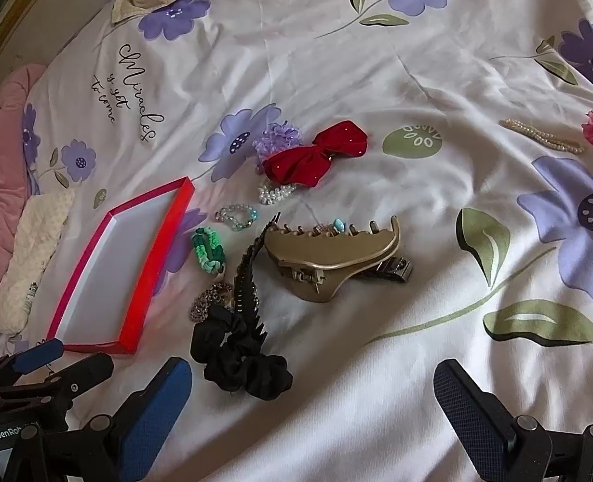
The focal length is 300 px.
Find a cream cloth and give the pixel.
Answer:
[34, 253]

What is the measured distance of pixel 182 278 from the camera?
0.324m

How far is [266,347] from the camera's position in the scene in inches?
8.05

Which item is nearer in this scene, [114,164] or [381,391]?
[381,391]

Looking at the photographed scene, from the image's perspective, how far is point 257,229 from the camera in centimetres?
31.8

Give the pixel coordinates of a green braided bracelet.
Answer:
[209, 250]

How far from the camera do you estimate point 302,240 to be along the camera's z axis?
23.3 cm

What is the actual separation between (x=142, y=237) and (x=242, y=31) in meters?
0.435

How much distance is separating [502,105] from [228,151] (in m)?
0.438

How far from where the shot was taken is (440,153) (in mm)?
274

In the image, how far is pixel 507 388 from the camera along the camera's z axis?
12.2 centimetres

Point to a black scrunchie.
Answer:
(239, 359)

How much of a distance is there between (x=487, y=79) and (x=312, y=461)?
1.718 feet

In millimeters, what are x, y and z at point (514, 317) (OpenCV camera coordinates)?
(136, 44, 144)

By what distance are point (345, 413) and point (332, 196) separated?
21.2cm

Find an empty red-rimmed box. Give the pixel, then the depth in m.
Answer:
[150, 267], 0.331 m

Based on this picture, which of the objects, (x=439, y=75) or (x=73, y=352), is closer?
(x=73, y=352)

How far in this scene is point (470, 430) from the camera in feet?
0.217

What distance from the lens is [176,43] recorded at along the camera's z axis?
1.608ft

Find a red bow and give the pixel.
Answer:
[316,156]

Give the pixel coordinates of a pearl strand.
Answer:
[541,137]

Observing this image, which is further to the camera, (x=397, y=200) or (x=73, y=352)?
(x=73, y=352)

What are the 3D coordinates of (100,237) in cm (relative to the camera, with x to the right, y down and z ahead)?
(-36.9, -1.6, 47.1)
